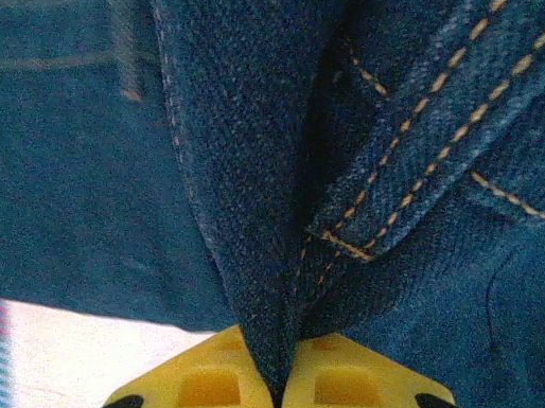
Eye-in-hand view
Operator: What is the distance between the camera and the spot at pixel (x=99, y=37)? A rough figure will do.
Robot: Around 0.21 meters.
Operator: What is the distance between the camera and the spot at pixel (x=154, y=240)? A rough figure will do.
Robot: Around 0.23 meters.
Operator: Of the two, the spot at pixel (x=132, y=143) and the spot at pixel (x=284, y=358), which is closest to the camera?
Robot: Looks like the spot at pixel (x=284, y=358).
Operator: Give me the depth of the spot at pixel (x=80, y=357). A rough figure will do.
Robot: The camera is 0.36 meters from the spot at pixel (x=80, y=357).
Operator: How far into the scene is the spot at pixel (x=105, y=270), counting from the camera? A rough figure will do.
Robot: It's roughly 0.24 meters from the lens.
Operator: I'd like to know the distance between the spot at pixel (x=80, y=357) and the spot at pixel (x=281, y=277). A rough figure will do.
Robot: About 0.35 meters.
